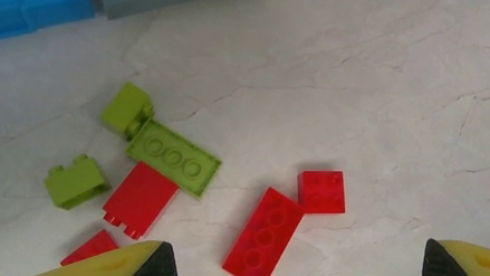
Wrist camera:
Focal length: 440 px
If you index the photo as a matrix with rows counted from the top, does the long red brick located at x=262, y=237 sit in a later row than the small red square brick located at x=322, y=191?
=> yes
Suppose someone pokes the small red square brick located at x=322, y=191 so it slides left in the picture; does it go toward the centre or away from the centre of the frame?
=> toward the centre
